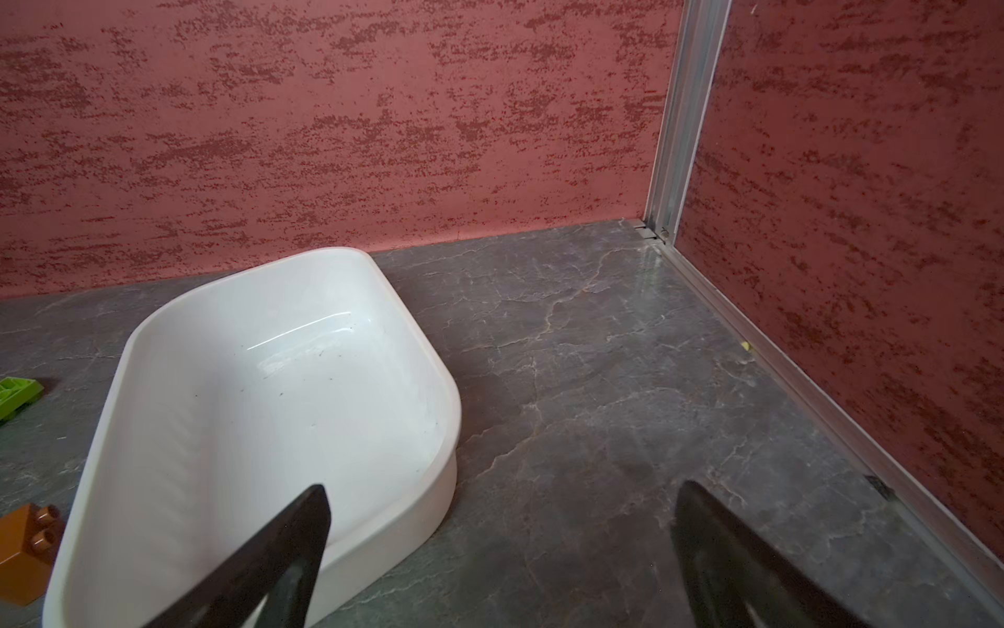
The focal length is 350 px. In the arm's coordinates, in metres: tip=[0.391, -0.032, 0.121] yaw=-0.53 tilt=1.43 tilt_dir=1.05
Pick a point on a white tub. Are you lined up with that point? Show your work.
White tub: pixel (284, 382)
Spot straight below the gripper: below the picture
Gap right in the picture ≈ -0.172 m
Gap up in the picture ≈ 0.146 m
Picture right, in the arm's axes = (cos(yaw), sin(yaw)) = (cos(-0.53), sin(-0.53)) = (0.863, -0.506)
Picture up, in the arm's axes = (-sin(yaw), cos(yaw)) = (0.506, 0.863)
Move = gap right × picture right + gap up × picture up = -0.172 × (0.863, -0.506) + 0.146 × (0.506, 0.863) = (-0.075, 0.213) m
Target = tip + move = (0.391, -0.032) + (-0.075, 0.213) = (0.316, 0.181) m
Length of the move = √((-0.075)² + 0.213²) = 0.226 m
Lined up (within 0.02 m)? 0.226 ≥ 0.02, so no
